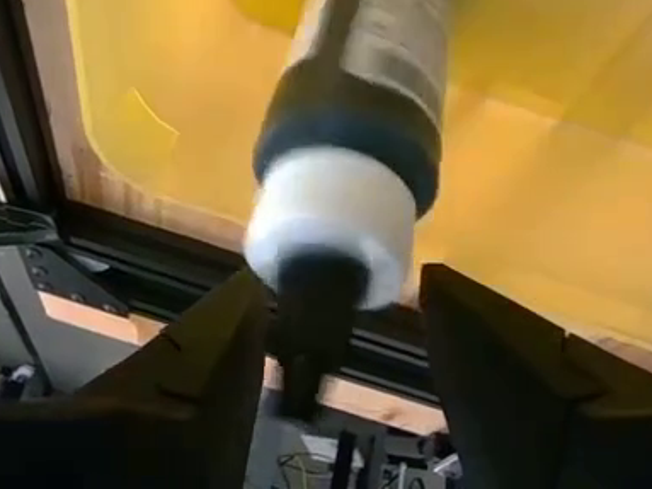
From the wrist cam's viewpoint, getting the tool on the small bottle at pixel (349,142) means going up.
